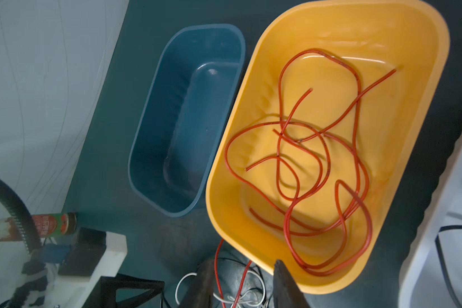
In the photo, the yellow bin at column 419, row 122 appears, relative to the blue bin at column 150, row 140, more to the right.
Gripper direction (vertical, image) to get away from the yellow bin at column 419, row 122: down.
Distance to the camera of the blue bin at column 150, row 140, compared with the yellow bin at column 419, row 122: farther.
